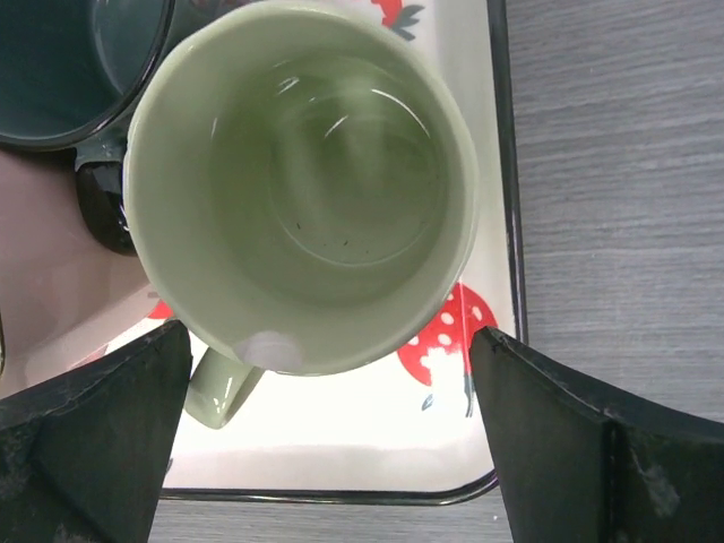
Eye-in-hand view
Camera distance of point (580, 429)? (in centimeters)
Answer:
8 cm
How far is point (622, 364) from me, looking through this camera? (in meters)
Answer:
0.20 m
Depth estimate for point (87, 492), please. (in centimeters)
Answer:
9 cm
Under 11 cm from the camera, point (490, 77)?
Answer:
no
